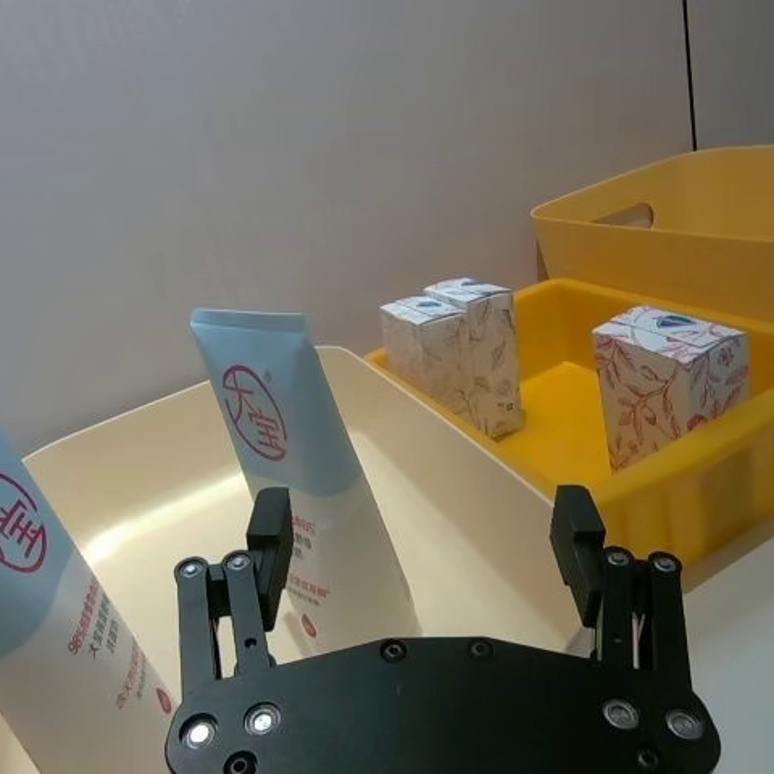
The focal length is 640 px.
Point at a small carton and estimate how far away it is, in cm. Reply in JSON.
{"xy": [669, 370], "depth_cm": 26.7}
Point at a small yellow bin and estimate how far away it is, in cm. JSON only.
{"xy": [684, 500], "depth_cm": 26.8}
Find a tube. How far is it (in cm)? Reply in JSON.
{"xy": [4, 576], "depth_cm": 19.0}
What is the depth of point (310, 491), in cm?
22.1
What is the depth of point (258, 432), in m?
0.232
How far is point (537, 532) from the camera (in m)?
0.255
